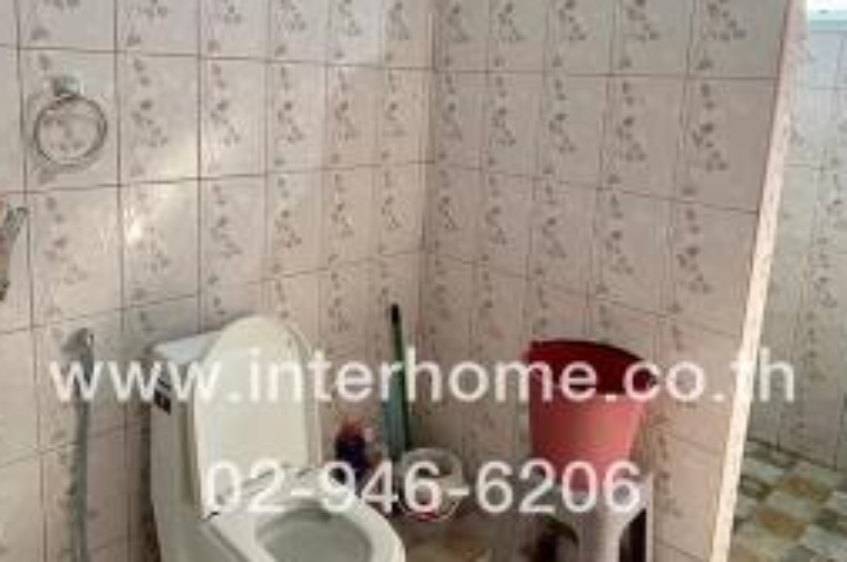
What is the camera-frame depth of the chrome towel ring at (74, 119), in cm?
148.4
